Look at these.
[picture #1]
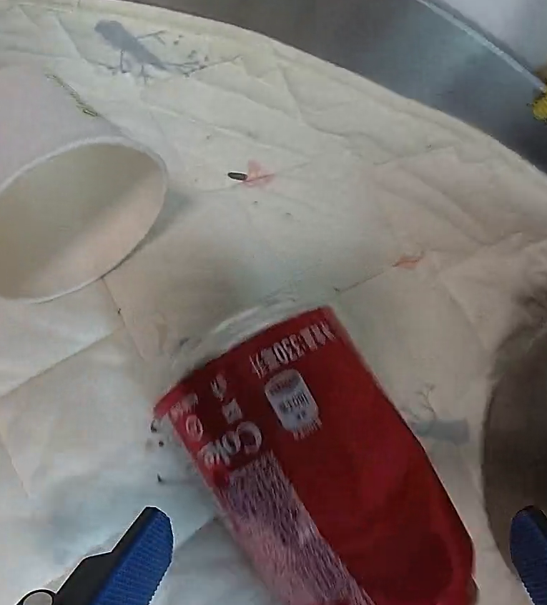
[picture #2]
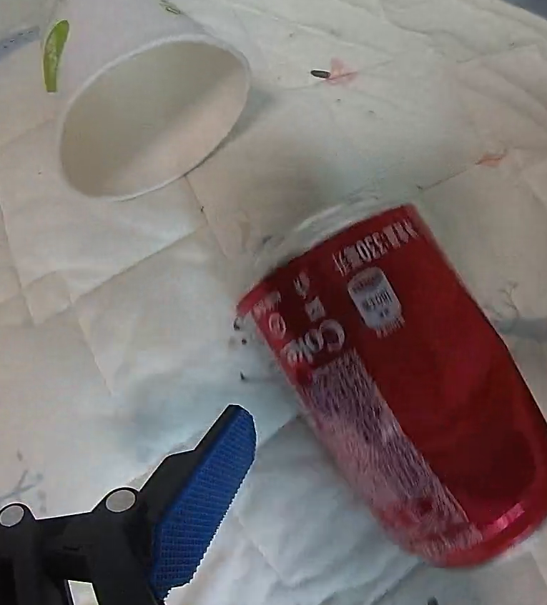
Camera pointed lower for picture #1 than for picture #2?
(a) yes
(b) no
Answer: b
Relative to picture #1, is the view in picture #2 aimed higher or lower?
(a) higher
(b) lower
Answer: b
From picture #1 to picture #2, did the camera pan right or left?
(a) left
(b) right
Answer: a
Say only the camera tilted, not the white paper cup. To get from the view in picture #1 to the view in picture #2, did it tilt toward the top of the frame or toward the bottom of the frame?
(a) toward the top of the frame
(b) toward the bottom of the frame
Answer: b
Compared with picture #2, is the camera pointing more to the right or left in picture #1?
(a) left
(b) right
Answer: b
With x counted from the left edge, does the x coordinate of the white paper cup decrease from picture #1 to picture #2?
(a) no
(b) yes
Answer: a
